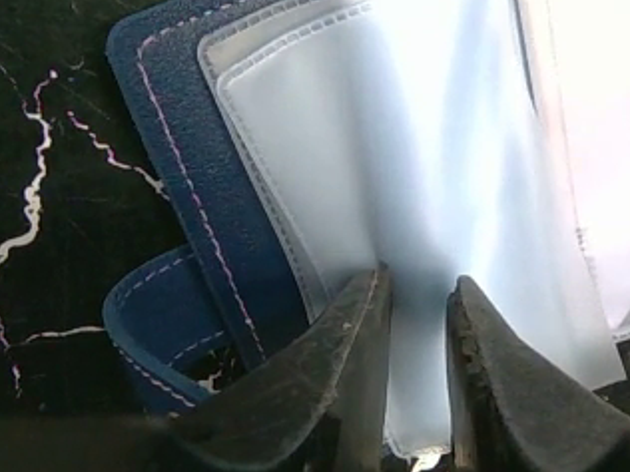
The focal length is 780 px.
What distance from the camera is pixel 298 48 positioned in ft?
0.41

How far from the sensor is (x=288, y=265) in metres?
0.14

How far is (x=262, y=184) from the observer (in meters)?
0.14

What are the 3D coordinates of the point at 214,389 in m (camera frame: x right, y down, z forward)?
(-0.018, 0.028, 0.151)

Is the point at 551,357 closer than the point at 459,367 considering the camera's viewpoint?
No

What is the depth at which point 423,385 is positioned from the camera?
0.516 ft

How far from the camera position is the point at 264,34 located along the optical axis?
0.411ft

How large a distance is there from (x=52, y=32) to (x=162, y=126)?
21 millimetres

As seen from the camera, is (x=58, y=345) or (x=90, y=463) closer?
(x=90, y=463)

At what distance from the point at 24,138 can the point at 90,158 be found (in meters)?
0.01

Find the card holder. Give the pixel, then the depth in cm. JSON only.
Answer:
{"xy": [160, 80], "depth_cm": 12.6}

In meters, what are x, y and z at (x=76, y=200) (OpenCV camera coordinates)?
(-0.038, -0.006, 0.133)

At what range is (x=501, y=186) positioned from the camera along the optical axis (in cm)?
14.3

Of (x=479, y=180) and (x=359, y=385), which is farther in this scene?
(x=479, y=180)

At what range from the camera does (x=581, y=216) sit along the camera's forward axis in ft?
0.50

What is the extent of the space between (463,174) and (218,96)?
0.148 feet

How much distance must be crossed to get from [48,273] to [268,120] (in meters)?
0.04

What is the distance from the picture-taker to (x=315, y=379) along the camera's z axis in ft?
0.31
